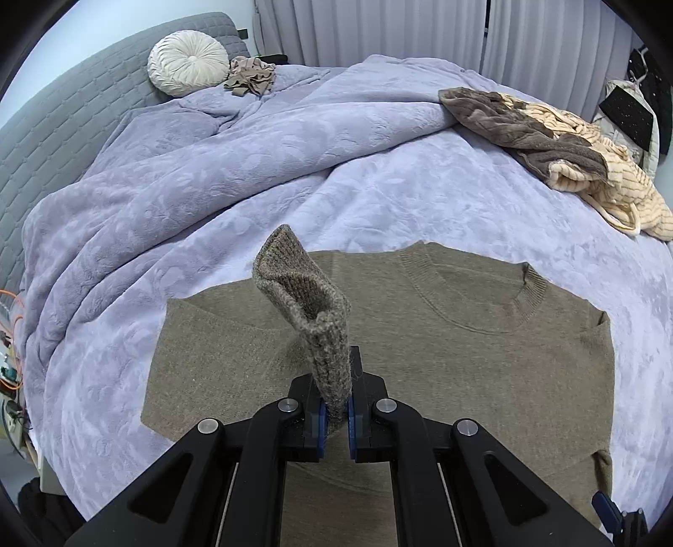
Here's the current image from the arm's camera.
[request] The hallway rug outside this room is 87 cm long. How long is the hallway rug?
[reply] The hallway rug is 87 cm long.
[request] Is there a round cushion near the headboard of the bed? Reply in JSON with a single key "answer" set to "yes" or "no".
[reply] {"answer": "yes"}
[request] Estimate the true distance between pixel (459, 98) and pixel (145, 244). Answer in a sentence.
[reply] The segment joining pixel (459, 98) and pixel (145, 244) has a length of 661 mm.
[request] How far apart, point to point, are the small beige garment at (250, 78) and pixel (442, 217)? Answer in a sentence.
[reply] Going straight from the small beige garment at (250, 78) to pixel (442, 217) covers 864 mm.
[request] Please give distance of pixel (505, 210) from the sleeve cuff at (301, 290). Answer in a sentence.
[reply] The distance separating pixel (505, 210) and the sleeve cuff at (301, 290) is roughly 361 mm.
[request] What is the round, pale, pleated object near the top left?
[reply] A round cushion
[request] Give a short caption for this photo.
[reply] Gripper folding a sweater on a bed
[request] The sleeve cuff at (301, 290) is less than 50 mm from camera, true? True or false?
[reply] False.
